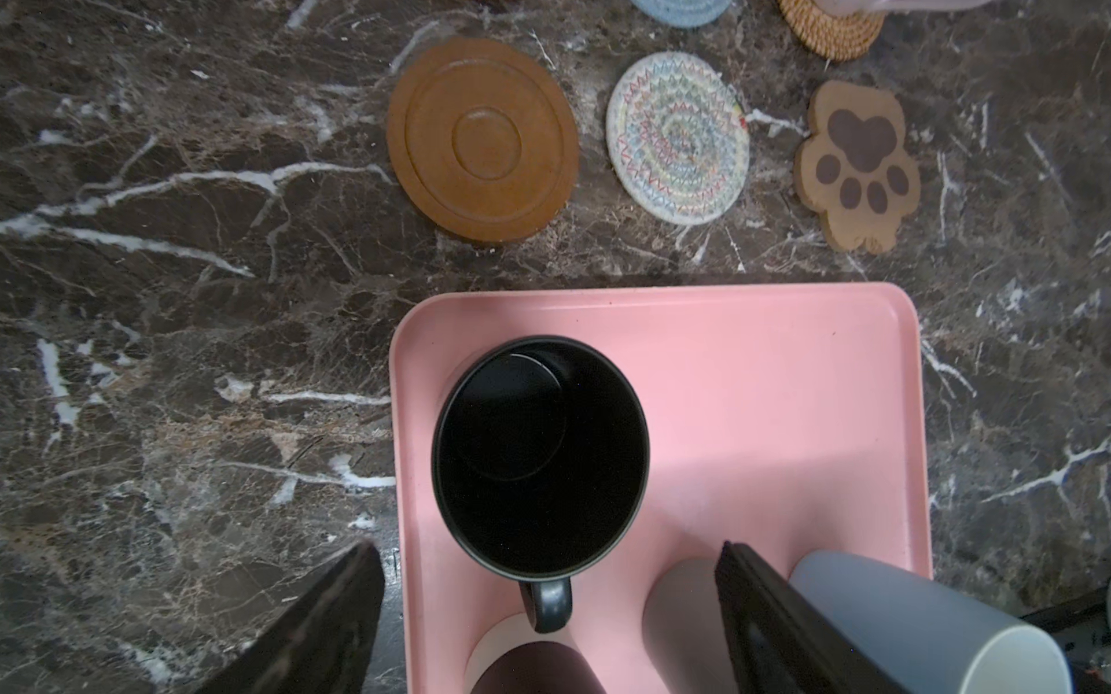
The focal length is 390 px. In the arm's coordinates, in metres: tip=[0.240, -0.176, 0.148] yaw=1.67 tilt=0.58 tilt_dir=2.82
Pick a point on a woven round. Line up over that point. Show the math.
Woven round: pixel (677, 137)
Where the gripper would land: (491, 455)
Gap right in the image ≈ 0.122 m
Gap up in the image ≈ 0.189 m
Image right, in the arm's axes = (cos(yaw), sin(yaw)) = (cos(1.67), sin(1.67)) = (-0.099, 0.995)
Image up, in the arm's axes = (-sin(yaw), cos(yaw)) = (-0.995, -0.099)
Move = gap right × image right + gap up × image up = 0.122 × (-0.099, 0.995) + 0.189 × (-0.995, -0.099) = (-0.200, 0.103) m
New position = tip + move = (0.240, -0.176) + (-0.200, 0.103) = (0.040, -0.073) m
Length of the move = √((-0.200)² + 0.103²) = 0.225 m
Lined up to begin with (within 0.02 m)? 0.225 ≥ 0.02, so no
